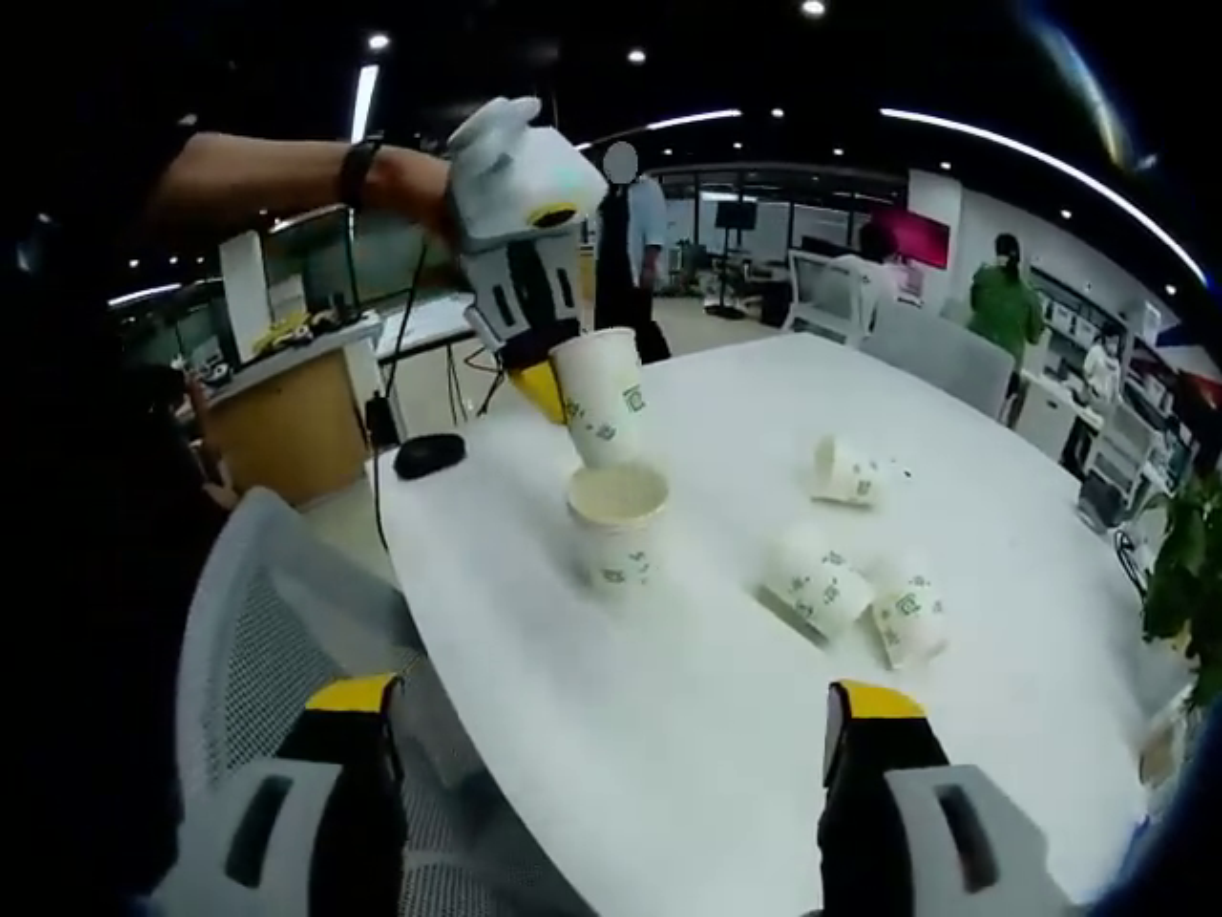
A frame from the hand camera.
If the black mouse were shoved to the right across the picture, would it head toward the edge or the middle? the middle
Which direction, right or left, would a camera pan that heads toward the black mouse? left
